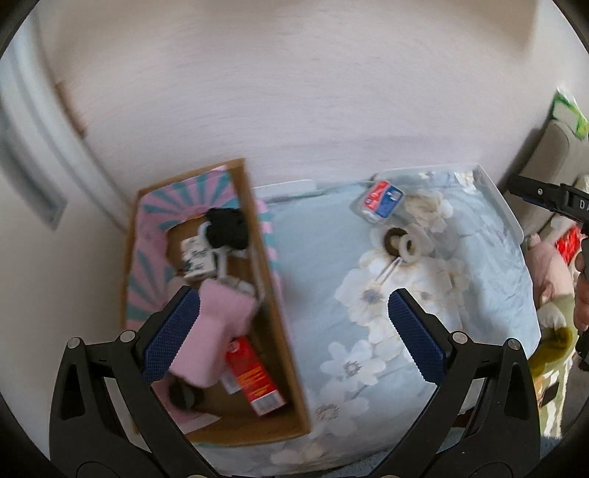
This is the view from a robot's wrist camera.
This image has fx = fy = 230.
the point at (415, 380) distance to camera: 24 centimetres
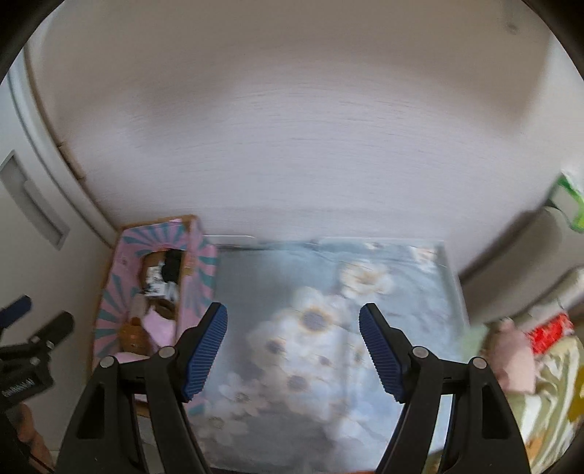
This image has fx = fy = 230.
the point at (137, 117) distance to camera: 20 centimetres
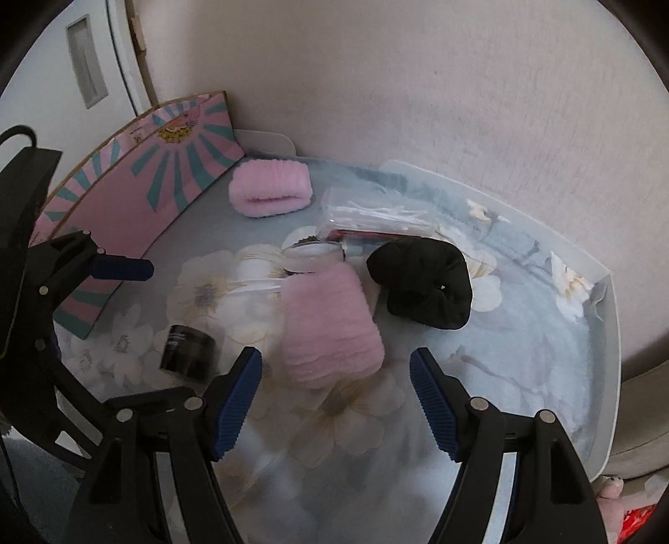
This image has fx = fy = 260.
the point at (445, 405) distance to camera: 7 centimetres
